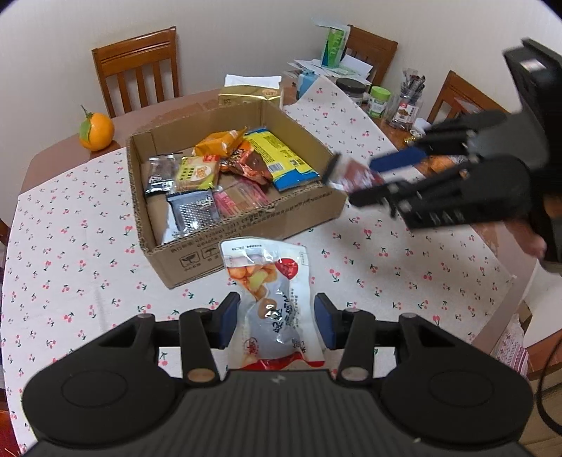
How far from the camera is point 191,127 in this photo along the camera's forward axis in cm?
39.9

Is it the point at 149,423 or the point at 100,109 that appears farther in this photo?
the point at 100,109

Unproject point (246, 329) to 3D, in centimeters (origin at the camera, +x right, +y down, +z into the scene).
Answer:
(-1.8, 5.3, 14.3)

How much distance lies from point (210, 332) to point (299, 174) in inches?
11.81

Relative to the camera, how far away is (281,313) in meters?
0.145

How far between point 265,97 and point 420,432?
1.790 feet

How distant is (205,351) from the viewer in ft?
0.233

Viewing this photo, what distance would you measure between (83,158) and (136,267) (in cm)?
33.4

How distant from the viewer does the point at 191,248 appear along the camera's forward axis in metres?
0.244

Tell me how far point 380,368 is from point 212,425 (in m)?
0.255

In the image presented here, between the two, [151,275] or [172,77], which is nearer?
[151,275]

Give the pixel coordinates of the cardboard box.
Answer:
(246, 232)

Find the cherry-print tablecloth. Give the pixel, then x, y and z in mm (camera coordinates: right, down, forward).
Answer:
[70, 246], at (-306, 15, 296)

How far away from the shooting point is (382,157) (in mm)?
215

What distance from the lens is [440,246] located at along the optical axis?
350mm

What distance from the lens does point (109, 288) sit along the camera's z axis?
270mm

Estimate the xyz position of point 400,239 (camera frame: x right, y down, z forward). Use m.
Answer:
(0.179, 0.004, 0.352)

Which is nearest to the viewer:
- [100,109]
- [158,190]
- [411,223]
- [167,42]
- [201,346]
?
[201,346]

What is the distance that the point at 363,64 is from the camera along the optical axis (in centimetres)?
116.9
